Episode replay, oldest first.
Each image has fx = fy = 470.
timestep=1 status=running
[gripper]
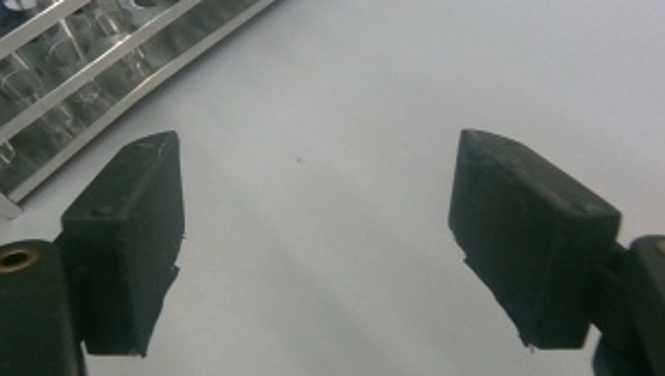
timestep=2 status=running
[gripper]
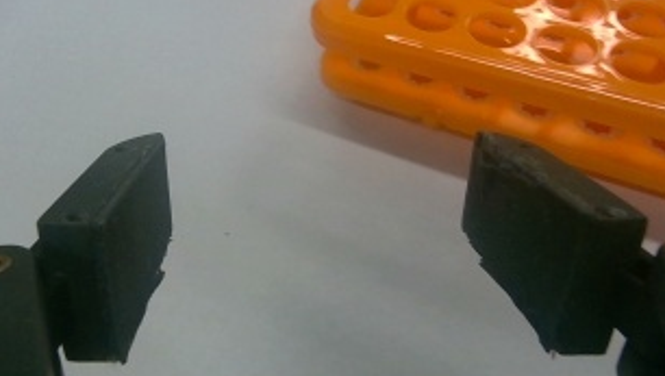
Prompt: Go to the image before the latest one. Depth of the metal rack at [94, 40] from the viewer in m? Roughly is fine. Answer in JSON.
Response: {"estimate_m": 0.19}

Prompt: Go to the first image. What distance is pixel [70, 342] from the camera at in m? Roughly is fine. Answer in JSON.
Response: {"estimate_m": 0.05}

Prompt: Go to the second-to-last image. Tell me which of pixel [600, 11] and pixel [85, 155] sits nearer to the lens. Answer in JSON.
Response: {"estimate": "pixel [85, 155]"}

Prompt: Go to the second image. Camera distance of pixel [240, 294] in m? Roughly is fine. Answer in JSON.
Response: {"estimate_m": 0.16}

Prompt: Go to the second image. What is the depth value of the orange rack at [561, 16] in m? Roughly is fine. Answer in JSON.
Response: {"estimate_m": 0.17}

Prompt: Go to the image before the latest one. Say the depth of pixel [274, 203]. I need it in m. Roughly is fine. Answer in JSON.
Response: {"estimate_m": 0.20}

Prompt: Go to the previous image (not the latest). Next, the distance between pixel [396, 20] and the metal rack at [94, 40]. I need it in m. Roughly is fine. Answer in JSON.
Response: {"estimate_m": 0.15}

